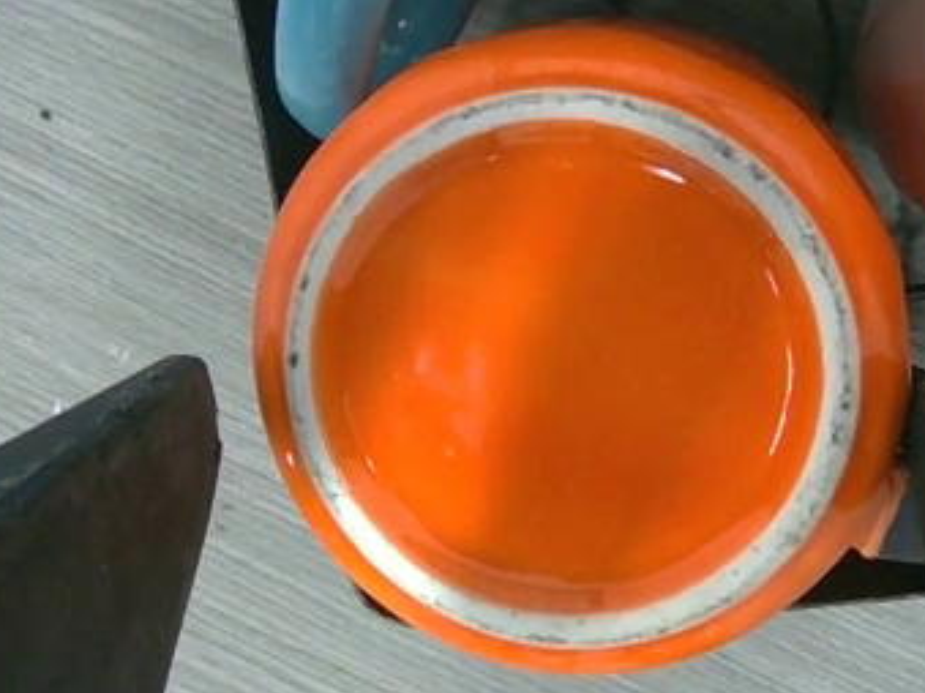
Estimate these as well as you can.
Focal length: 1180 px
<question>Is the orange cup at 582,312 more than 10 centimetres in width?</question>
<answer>No.</answer>
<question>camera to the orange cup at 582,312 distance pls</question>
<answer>14.0 centimetres.</answer>
